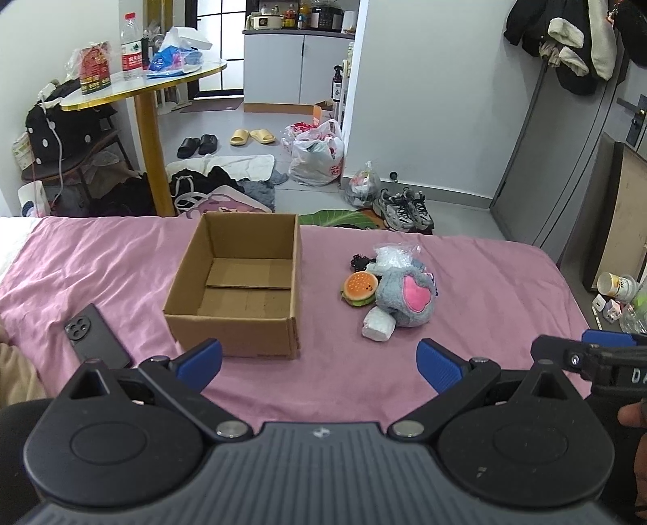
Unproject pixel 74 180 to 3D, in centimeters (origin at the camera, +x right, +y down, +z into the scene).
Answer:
(-101.3, -36.7, 88.6)

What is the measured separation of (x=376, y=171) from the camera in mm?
1343

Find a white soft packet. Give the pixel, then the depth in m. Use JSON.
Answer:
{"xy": [378, 325], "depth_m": 0.396}

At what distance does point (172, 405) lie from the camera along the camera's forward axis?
0.068m

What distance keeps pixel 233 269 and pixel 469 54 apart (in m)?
1.330

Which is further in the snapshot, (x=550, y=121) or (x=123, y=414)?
(x=550, y=121)

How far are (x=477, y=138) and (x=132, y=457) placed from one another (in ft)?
5.347

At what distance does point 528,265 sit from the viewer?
0.531 meters

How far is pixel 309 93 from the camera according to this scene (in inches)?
85.59

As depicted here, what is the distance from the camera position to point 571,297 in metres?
0.468

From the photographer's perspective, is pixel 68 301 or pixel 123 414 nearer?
pixel 123 414

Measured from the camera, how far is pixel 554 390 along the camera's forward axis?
0.068 metres

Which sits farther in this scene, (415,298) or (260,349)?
(415,298)

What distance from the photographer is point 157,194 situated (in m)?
0.980

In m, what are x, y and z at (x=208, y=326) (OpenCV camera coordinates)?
(-0.121, 0.062, 0.308)

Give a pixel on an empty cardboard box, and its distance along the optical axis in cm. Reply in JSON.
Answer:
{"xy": [239, 283], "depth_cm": 45.5}

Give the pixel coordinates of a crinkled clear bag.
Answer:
(394, 255)

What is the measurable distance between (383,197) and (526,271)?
0.875 metres

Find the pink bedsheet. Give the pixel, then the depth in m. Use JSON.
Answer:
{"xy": [101, 263], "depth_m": 0.453}

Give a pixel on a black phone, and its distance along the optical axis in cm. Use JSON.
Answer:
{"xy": [97, 337], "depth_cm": 35.6}

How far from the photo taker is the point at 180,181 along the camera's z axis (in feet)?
3.820

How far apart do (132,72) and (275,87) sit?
5.954ft

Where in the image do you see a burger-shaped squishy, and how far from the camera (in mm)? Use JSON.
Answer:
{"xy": [360, 289], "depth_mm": 439}
